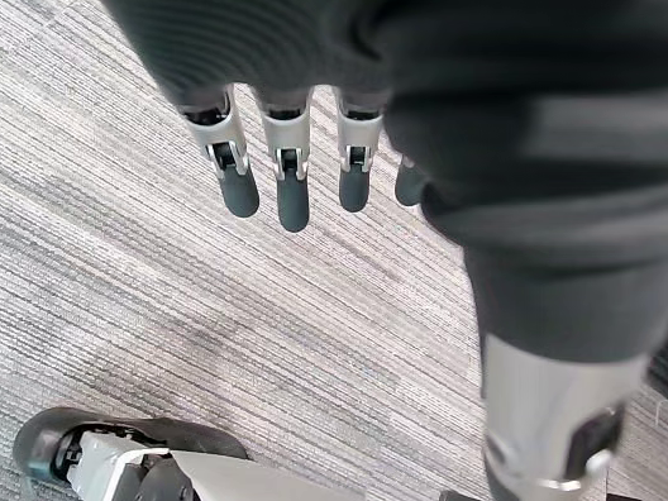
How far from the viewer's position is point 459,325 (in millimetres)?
538

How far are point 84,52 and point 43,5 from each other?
0.066 metres

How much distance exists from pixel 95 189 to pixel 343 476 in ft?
1.318

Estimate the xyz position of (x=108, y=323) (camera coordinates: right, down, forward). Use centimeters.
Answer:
(-21.8, 7.0, 35.6)

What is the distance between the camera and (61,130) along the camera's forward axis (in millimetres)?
393

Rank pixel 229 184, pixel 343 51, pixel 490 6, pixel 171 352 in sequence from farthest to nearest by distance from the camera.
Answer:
1. pixel 171 352
2. pixel 229 184
3. pixel 343 51
4. pixel 490 6

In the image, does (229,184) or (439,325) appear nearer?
(229,184)

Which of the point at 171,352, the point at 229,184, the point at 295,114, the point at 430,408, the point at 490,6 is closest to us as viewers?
the point at 490,6

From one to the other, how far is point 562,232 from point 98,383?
15.75 inches

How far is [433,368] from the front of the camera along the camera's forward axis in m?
0.497

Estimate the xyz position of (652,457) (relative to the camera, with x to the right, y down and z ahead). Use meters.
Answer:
(0.520, 0.339, 0.624)

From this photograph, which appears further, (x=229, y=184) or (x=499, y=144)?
(x=229, y=184)

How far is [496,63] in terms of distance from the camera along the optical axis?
0.150ft

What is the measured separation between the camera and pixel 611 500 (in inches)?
21.66

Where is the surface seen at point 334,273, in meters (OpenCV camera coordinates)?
(0.001, 0.029, 0.477)

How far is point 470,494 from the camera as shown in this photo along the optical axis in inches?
18.24

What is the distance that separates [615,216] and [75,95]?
50.2 cm

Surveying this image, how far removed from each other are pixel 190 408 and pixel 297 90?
357mm

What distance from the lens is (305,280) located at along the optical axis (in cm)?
45.7

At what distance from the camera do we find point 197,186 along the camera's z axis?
1.430ft

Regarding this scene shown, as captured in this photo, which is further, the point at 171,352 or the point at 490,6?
the point at 171,352

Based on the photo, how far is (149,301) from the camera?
37.7 cm

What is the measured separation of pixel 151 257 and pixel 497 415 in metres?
0.391
